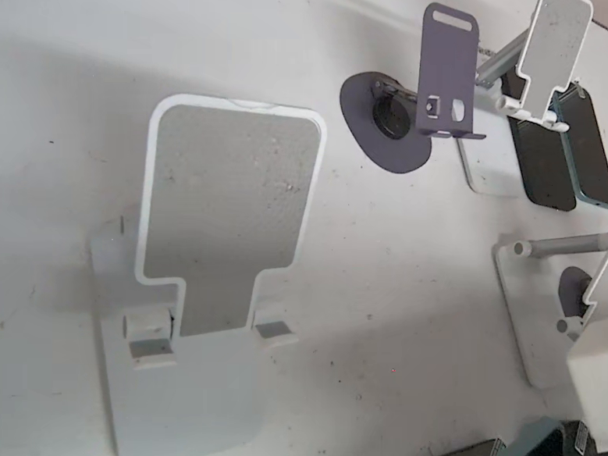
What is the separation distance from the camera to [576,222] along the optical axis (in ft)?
1.61

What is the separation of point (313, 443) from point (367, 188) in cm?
16.7

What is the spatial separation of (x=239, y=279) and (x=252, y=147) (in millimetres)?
53

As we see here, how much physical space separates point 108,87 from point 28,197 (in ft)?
0.24

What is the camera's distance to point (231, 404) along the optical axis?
10.52 inches

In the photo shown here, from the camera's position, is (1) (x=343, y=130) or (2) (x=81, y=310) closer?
(2) (x=81, y=310)

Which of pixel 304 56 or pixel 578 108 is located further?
pixel 578 108

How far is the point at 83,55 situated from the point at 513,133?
0.37m

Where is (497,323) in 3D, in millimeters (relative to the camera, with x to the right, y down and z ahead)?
(151, 69, 386)

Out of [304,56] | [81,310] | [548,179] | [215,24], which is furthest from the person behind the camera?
[548,179]

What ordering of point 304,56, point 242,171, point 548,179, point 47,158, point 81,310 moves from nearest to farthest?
point 242,171
point 81,310
point 47,158
point 304,56
point 548,179

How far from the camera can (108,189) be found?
0.29 m

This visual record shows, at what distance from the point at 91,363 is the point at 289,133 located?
13.7 cm

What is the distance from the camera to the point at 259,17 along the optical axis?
388 millimetres

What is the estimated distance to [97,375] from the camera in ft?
0.84

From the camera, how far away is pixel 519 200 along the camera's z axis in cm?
45.9

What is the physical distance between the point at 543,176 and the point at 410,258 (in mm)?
208

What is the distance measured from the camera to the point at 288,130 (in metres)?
0.20

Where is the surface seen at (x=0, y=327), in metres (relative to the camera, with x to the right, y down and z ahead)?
(-0.123, 0.040, 0.247)

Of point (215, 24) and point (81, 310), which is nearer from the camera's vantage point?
point (81, 310)

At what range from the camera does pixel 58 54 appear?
30.7cm

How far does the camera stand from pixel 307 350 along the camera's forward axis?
305 millimetres

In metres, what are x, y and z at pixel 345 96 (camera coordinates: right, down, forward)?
(0.034, -0.092, 0.400)
